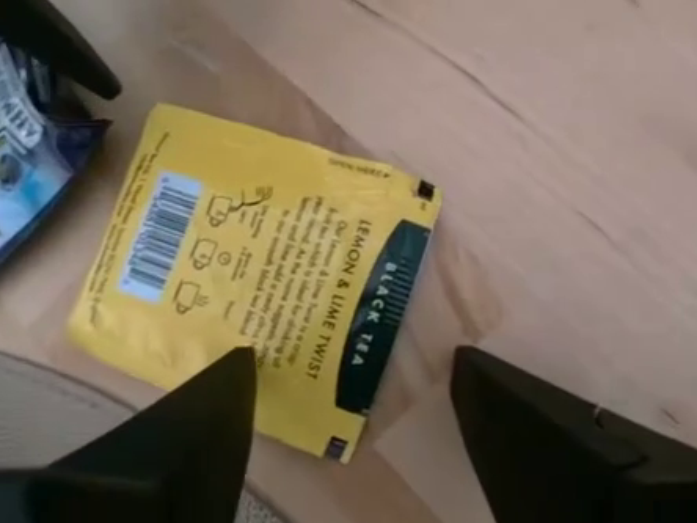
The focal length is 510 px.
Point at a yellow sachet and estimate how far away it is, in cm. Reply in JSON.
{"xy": [264, 270], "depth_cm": 11.1}
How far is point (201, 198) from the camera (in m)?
0.12
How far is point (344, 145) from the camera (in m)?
0.12
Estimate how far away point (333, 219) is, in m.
0.11
